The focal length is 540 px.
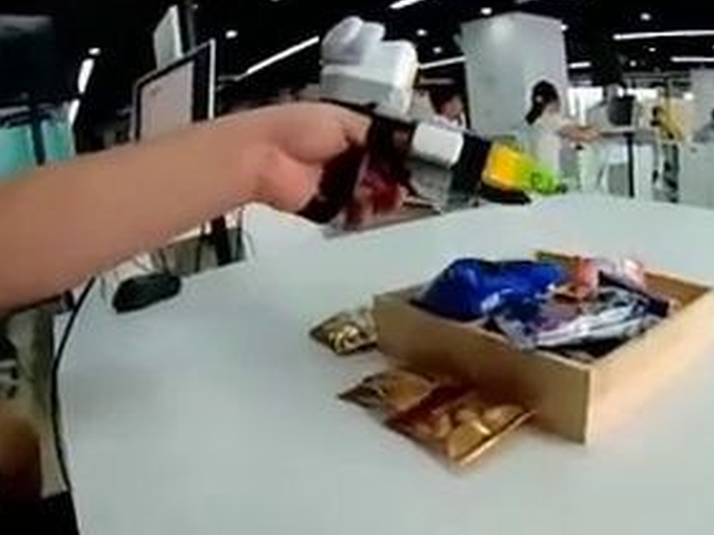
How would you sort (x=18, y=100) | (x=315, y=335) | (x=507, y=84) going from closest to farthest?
(x=315, y=335), (x=18, y=100), (x=507, y=84)

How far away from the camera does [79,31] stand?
38.47 inches

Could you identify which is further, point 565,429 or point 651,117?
point 651,117

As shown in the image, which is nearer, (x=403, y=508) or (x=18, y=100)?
(x=403, y=508)

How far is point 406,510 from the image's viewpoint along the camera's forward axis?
9.18 inches

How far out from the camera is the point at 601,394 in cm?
26.4

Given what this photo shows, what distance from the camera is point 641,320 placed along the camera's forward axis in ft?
0.926

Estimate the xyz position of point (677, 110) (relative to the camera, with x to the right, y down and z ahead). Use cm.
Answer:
(341.6, -183.7, 488.3)

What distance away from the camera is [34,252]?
308mm

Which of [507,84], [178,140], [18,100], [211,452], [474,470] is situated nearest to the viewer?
[474,470]

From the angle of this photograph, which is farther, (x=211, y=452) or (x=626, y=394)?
(x=211, y=452)

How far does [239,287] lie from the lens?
69.1cm

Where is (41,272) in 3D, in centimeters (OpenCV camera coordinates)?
(-21.3, -0.3, 31.5)

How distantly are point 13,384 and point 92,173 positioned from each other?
8.938 feet

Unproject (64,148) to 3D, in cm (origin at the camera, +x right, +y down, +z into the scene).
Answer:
(-99.0, -43.2, 159.0)

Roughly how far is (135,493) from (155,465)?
30 mm

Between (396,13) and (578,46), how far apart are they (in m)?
2.124

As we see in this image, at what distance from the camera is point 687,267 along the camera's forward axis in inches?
22.11

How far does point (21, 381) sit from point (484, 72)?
510.2cm

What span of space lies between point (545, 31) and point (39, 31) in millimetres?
5230

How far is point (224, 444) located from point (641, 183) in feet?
14.289

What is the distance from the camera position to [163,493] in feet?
0.874

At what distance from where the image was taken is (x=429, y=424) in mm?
291
